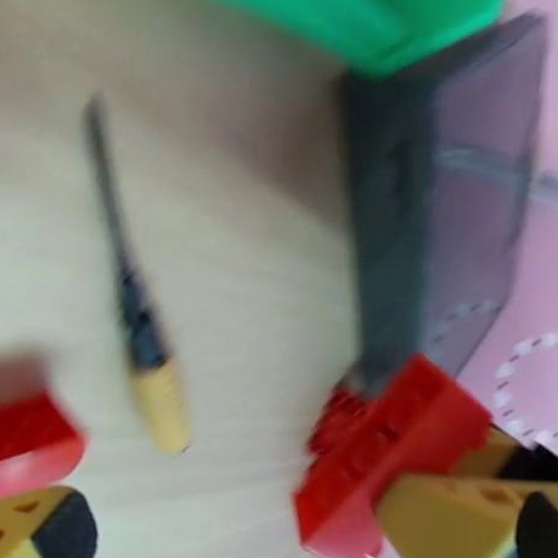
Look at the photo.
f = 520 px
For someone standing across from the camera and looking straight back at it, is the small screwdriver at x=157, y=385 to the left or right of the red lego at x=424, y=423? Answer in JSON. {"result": "right"}
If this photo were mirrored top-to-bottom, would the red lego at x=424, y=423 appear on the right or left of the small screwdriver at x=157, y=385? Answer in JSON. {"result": "right"}
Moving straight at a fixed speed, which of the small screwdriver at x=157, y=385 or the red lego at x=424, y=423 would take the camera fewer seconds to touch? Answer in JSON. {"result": "the red lego"}
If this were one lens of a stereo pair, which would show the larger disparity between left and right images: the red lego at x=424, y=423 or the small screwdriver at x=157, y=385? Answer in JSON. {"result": "the red lego"}
